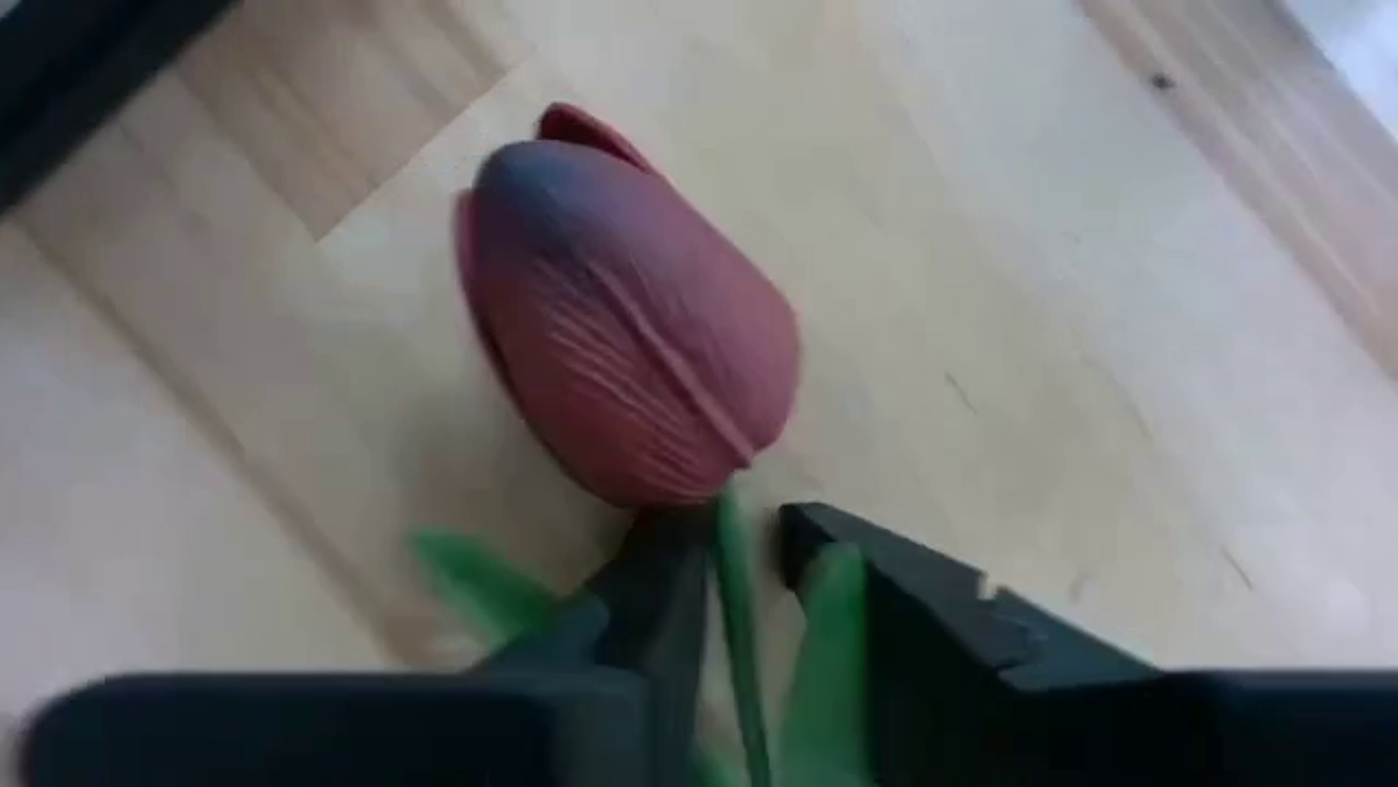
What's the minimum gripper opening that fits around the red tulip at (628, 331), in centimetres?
3.2cm

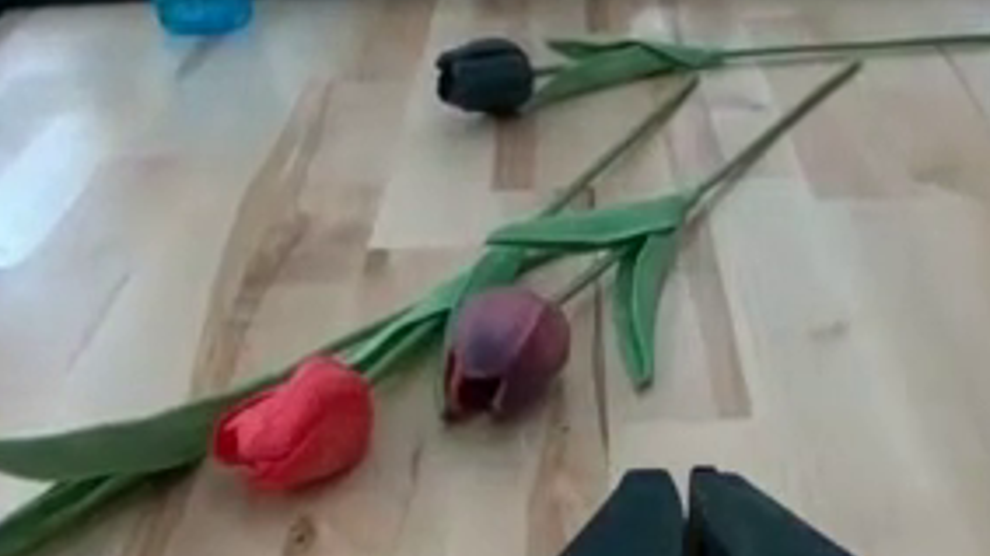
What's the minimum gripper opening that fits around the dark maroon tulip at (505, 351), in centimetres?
3.8cm

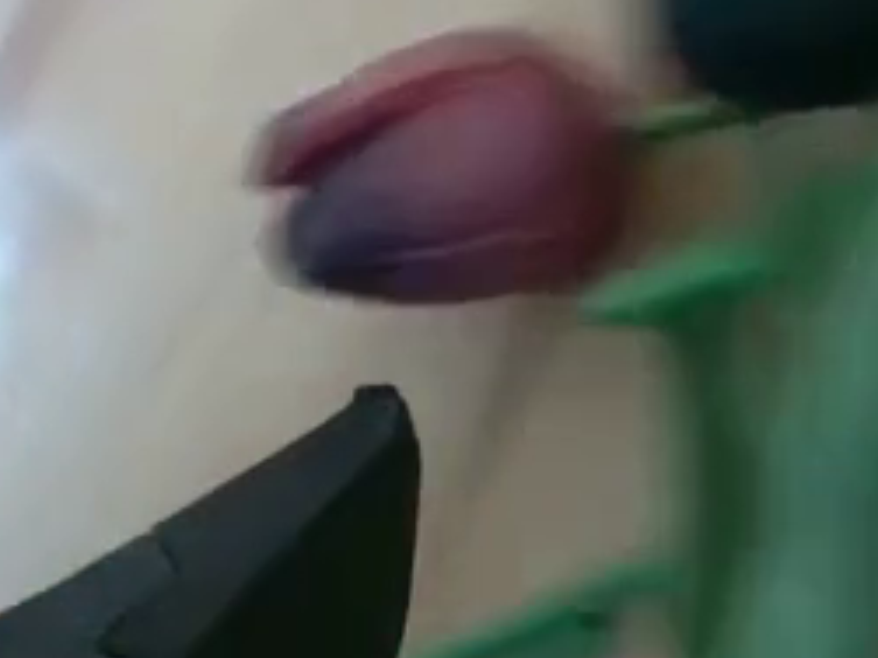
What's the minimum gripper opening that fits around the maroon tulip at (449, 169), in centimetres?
4.3cm

